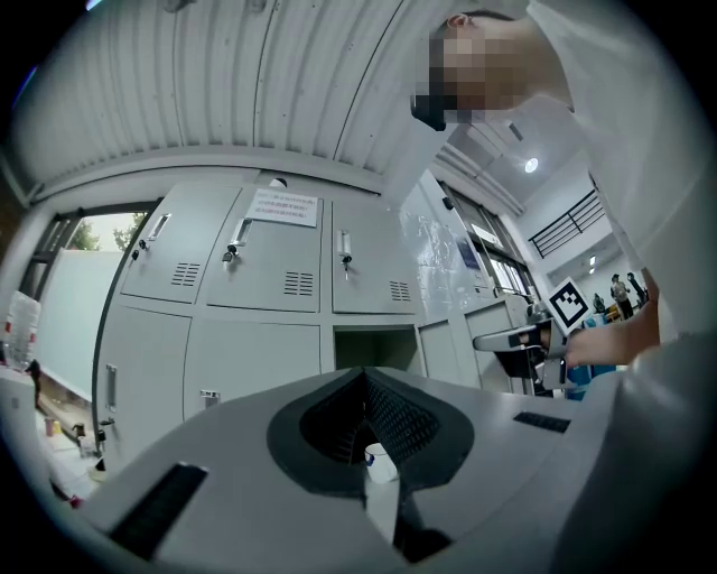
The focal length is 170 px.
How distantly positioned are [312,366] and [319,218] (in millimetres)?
431

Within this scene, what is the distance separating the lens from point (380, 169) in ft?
4.837

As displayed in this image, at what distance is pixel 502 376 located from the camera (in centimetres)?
28.1

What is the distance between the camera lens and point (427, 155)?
3.723 ft

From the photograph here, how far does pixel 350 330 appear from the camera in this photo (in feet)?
1.372

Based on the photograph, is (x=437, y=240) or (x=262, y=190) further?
(x=437, y=240)

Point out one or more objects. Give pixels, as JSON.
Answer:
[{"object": "white cup", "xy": [378, 456]}]

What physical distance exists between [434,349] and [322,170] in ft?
4.950

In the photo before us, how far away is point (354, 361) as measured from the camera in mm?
754

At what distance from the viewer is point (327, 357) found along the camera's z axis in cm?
35.2

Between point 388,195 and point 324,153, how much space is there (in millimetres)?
711

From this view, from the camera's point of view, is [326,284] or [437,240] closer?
[326,284]

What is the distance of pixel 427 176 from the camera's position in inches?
94.13

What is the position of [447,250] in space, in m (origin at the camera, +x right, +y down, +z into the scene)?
(0.452, -0.187, 0.814)

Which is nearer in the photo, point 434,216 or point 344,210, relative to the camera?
point 344,210

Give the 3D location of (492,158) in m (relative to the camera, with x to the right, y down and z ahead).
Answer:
(3.567, -3.474, 3.218)

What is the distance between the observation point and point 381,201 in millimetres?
1515

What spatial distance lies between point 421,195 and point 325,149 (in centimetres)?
128.4
